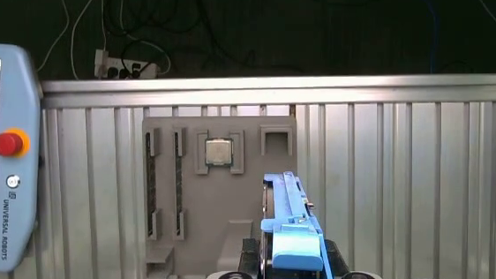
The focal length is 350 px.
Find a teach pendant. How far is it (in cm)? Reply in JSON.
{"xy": [6, 177], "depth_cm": 44.2}
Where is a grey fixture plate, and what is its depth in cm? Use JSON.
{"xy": [169, 196], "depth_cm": 47.1}
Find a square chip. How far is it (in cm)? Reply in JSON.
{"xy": [219, 153], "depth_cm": 45.8}
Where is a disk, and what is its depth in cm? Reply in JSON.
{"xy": [288, 207], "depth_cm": 17.2}
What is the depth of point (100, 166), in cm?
47.8
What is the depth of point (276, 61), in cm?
130.6
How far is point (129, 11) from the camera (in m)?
1.301
